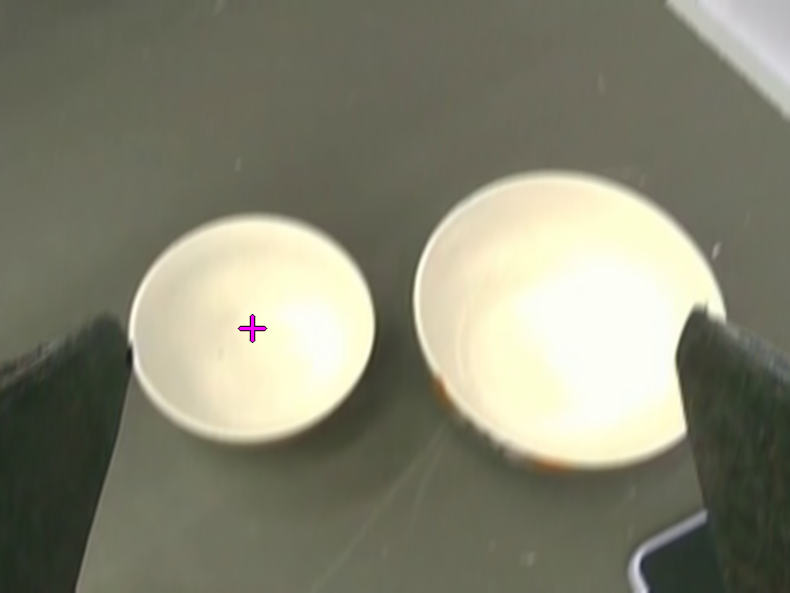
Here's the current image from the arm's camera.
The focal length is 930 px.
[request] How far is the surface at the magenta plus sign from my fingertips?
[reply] 35.7 cm.
